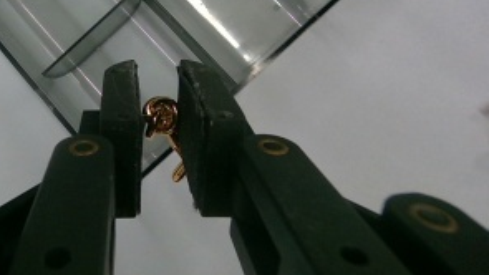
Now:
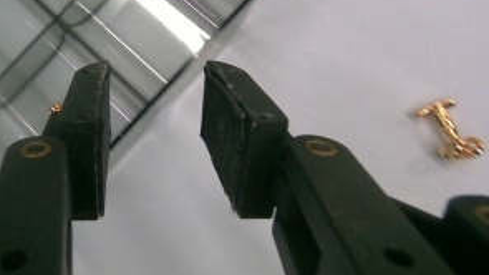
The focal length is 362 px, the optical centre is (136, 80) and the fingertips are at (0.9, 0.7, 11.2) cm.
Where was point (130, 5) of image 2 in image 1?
out of view
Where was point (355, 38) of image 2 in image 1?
[437, 31]
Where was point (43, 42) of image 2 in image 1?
[119, 10]
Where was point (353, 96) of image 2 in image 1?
[428, 90]
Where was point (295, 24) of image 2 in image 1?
[378, 11]
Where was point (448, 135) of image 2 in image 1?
out of view
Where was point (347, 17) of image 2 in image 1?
[432, 8]
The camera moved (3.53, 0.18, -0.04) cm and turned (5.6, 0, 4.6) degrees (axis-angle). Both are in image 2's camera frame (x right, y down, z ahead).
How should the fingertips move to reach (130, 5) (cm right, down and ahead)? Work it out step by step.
In image 1: out of view, so can't triangulate
Depth by eye ≈ 18.3 cm
Right of the camera = (x - centre x) × depth / focal length = (130 - 136) × 18.3 / 362 = -0.3 cm
Down from the camera = (y - centre y) × depth / focal length = (5 - 80) × 18.3 / 362 = -3.8 cm
From the fingertips = (right, down, depth) - fingertips = (-0.3, -3.8, 18.3) - (0.9, 0.7, 11.2) = (-1.2, -4.5, 7.1) cm
Between the fingers? no
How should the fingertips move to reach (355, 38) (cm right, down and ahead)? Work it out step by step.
In image 1: (437, 31)
Lens distortion: small
Without the rotation = (437, 31) rotated by (-5.6, 0, -4.6) degrees = (430, 43)
Disparity in x = 430 - 355 = 75 px
Pixels from centre = 430 - 136 = 294 px
Depth = (focal length × move right - pixels from centre × move ahead) / disparity = (362 × 3.53 - 294 × (-0.04)) / 75 = (1277.86 - (-11.76)) / 75 = 1289.62 / 75 = 17.2 cm
Right of the camera = (x - centre x) × depth / focal length = (355 - 136) × 17.2 / 362 = 10.4 cm
Down from the camera = (y - centre y) × depth / focal length = (38 - 80) × 17.2 / 362 = -2.0 cm
From the fingertips = (right, down, depth) - fingertips = (10.4, -2.0, 17.2) - (0.9, 0.7, 11.2) = (9.5, -2.7, 6.0) cm
Between the fingers? no
